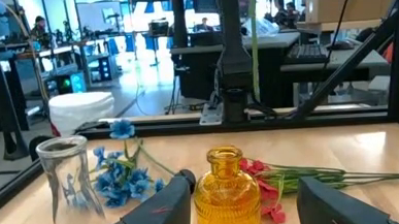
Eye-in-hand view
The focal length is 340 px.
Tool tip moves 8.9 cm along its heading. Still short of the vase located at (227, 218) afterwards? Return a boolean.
true
